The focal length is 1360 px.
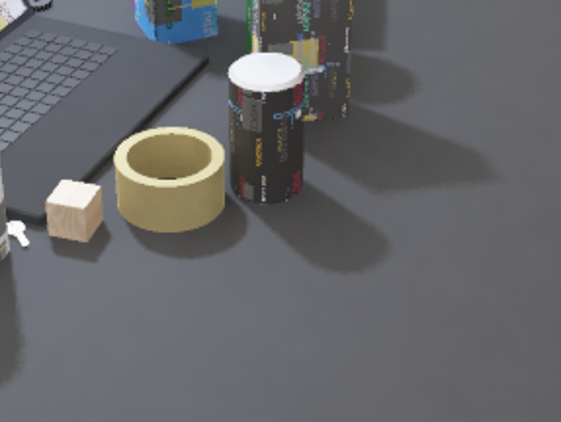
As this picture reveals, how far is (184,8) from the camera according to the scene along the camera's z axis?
56.81 inches

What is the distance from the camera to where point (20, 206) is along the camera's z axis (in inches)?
46.75

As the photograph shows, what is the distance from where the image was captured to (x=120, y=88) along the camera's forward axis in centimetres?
135.9

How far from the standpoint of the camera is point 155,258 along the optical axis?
1.147 meters

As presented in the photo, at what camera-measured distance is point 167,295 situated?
1.106 meters

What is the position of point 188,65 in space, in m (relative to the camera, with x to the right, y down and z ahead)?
(-0.094, -0.150, 1.399)

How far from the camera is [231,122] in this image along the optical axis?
1.184 m

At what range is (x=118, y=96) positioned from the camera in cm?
134.6

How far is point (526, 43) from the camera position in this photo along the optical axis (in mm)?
1464

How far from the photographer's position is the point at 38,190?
3.962 ft

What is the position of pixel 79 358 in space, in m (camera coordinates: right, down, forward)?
(-0.154, 0.114, 1.042)
